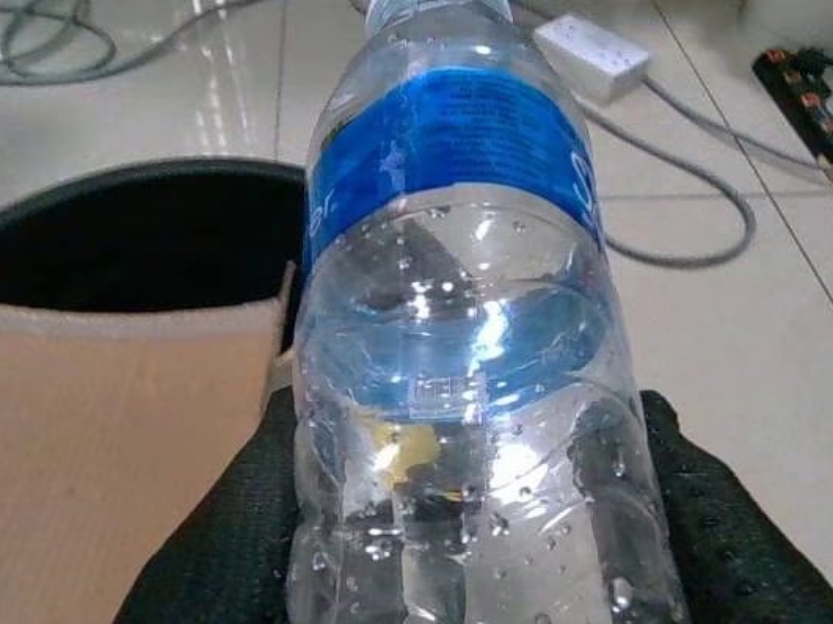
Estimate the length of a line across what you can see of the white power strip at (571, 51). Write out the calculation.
Actual size ≈ 14.9 cm
Opposite edges: (534, 33), (636, 84)
Size in the image = sqrt((636 - 534)^2 + (84 - 33)^2) = 114 px
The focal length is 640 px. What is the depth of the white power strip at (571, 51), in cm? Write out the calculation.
Depth = focal length * actual size / size in the image = 640 * 14.9 / 114 = 83.6 cm
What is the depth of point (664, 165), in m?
0.738
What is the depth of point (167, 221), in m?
0.319
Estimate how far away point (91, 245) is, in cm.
31.1
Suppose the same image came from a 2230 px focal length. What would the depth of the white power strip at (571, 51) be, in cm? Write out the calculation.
Depth = focal length * actual size / size in the image = 2230 * 14.9 / 114 = 291.5 cm
